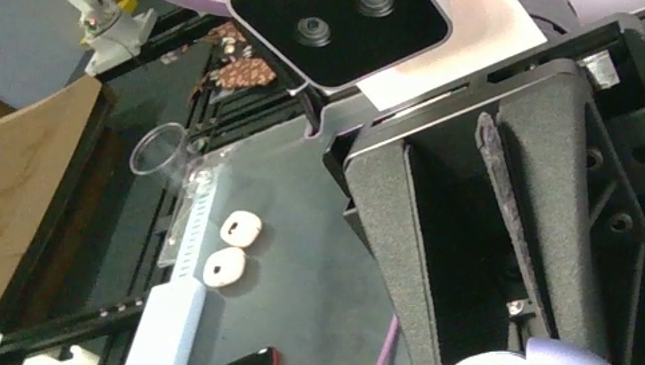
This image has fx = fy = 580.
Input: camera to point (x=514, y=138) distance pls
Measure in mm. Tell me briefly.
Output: From where the picture was taken, point (x=514, y=138) is about 128 millimeters away.
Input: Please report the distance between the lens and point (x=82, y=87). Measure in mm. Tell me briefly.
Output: Point (x=82, y=87) has a depth from the camera of 3049 millimeters.
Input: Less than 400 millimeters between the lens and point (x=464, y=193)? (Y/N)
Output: Y
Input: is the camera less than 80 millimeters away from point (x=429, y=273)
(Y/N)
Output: N
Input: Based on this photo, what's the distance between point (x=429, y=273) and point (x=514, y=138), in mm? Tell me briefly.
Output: The straight-line distance between point (x=429, y=273) and point (x=514, y=138) is 38 millimeters.
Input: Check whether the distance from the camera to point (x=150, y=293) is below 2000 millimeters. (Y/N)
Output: Y
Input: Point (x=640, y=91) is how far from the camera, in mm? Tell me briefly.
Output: Point (x=640, y=91) lies at roughly 138 millimeters from the camera.
